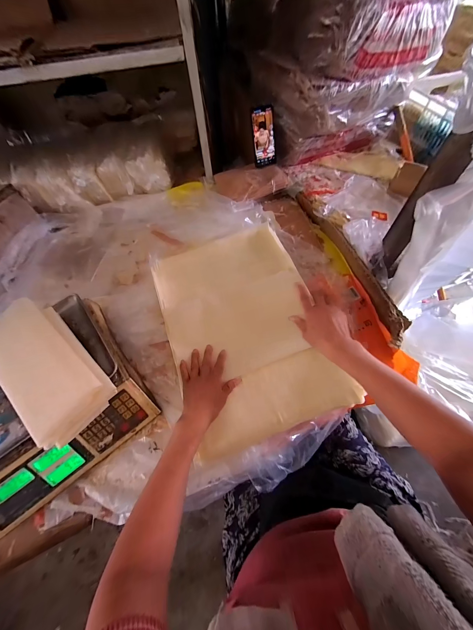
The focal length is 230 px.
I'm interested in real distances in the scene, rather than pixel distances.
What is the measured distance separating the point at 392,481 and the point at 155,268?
2.287 feet

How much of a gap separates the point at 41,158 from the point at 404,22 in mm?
1054

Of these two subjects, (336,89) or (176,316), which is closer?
(176,316)

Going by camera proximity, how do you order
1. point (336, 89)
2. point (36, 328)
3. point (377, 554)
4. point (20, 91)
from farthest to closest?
point (20, 91)
point (336, 89)
point (36, 328)
point (377, 554)

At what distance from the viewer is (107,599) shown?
0.250m

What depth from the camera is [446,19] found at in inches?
24.46

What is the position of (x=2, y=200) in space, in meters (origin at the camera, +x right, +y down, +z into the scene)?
(-0.681, -0.333, 0.676)

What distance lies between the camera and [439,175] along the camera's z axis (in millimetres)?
373

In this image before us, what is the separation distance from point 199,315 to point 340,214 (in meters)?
0.486

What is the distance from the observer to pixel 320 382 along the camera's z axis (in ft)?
1.479

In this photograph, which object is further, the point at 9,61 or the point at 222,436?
the point at 9,61

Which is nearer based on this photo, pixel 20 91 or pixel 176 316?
pixel 176 316

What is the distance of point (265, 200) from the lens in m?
0.791

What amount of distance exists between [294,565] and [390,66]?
1147 mm

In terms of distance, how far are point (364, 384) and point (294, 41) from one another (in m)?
0.898

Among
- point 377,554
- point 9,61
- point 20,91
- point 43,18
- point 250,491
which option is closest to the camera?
point 377,554

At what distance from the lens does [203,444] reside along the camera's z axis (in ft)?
1.428

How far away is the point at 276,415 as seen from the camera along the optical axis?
0.447 meters

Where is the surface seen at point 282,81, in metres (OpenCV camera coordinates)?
(0.132, -0.680, 0.675)

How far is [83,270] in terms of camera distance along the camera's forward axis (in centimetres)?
68.8

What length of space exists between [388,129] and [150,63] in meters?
0.812

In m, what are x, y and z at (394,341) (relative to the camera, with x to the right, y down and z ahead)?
(0.308, 0.052, 0.454)

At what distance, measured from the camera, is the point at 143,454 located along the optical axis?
43.8cm
